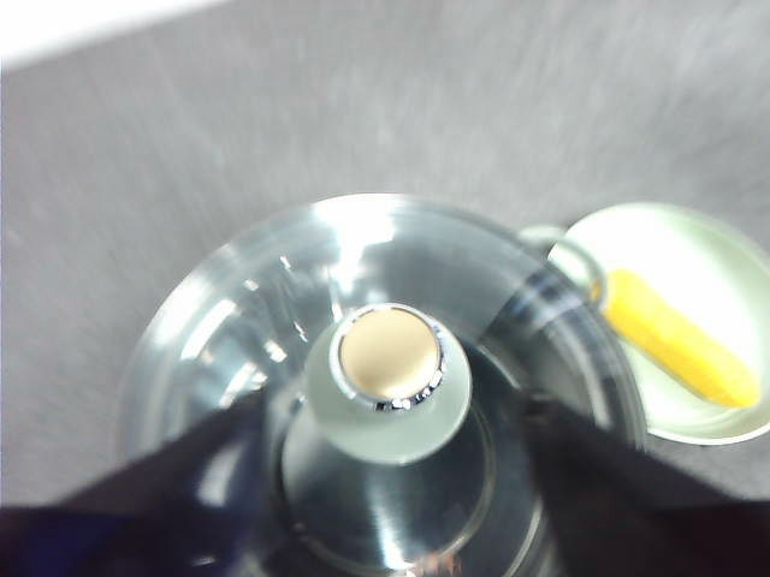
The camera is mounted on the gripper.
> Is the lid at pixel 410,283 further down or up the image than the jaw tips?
up
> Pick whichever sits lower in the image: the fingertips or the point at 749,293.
the fingertips
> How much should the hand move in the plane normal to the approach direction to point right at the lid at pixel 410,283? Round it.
1 cm right / 4 cm down
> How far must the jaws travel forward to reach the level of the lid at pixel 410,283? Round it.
19 cm
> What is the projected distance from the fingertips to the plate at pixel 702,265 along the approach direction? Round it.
33 cm
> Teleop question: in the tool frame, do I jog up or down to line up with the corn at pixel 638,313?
down
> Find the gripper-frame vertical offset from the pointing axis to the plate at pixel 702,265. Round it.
7 cm down
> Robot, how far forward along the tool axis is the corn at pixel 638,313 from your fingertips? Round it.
26 cm
